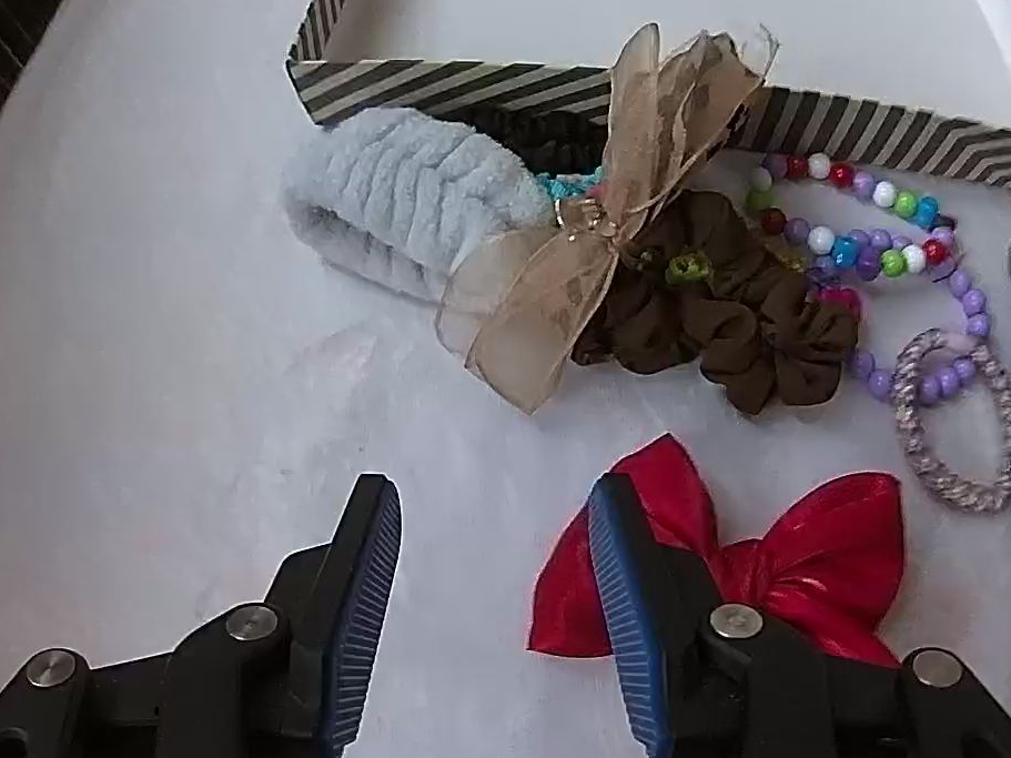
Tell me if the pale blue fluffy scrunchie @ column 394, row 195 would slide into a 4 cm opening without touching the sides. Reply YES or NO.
NO

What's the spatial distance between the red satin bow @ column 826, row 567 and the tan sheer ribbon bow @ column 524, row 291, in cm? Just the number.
11.1

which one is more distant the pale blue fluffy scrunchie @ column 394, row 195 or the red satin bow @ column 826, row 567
pale blue fluffy scrunchie

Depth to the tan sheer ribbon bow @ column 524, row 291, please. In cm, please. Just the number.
18.5

